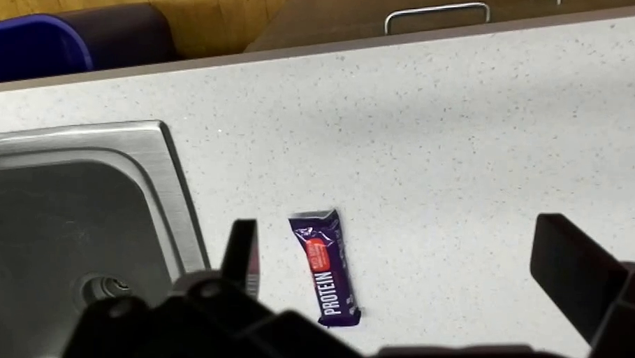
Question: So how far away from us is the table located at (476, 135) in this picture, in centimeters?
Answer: About 45.6 cm

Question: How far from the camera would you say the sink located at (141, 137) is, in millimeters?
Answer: About 472 mm

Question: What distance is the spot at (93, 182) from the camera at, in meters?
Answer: About 0.652 m

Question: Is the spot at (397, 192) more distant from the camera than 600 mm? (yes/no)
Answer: No

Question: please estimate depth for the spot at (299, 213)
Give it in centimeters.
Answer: About 50.4 cm

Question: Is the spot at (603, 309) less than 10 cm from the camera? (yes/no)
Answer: No

